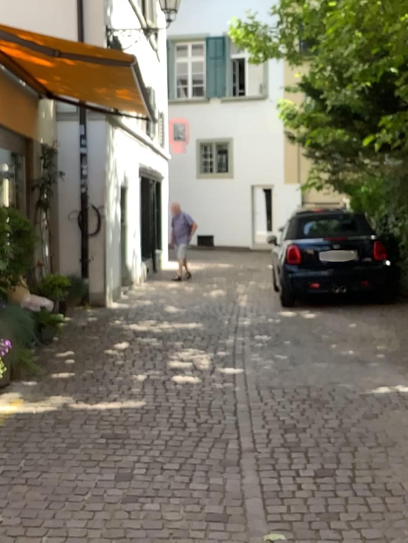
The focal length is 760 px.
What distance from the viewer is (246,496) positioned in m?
3.90

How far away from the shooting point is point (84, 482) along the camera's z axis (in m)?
4.09

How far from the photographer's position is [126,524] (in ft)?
11.7

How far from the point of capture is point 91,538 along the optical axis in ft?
11.2

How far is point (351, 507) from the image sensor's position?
3.73 metres
